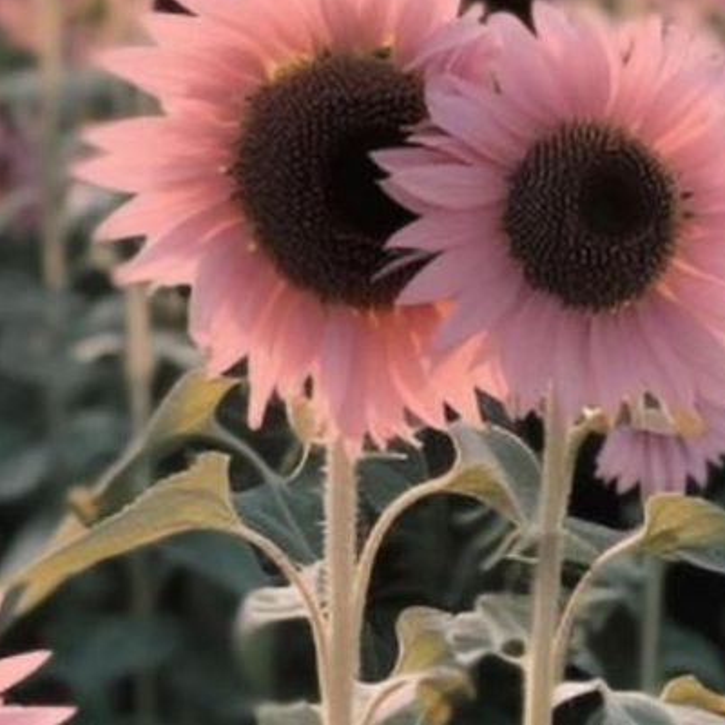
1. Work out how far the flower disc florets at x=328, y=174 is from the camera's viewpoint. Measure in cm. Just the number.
177
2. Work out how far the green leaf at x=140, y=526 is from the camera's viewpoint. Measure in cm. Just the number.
178
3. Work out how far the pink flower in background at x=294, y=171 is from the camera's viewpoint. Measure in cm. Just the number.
179
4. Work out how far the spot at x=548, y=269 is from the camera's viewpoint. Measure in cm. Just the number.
178
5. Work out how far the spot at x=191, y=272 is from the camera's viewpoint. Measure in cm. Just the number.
179
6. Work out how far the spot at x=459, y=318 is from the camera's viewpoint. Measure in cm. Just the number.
174
